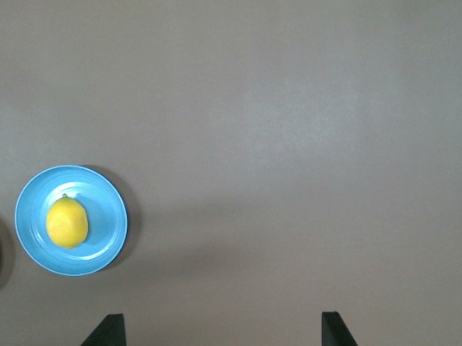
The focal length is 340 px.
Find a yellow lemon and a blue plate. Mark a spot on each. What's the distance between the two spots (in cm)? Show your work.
Yellow lemon: pixel (66, 222), depth ≈ 54.7 cm
Blue plate: pixel (106, 236), depth ≈ 60.1 cm
Offset in the image plane ≈ 5.4 cm
Depth offset = 60.1 − 54.7 = 5.4 cm
Total distance = √(offset in the image plane² + depth offset²) = √(5.4² + 5.4²) = 7.6 cm
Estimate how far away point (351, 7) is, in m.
0.568
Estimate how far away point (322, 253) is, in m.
0.613
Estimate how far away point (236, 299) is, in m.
0.623
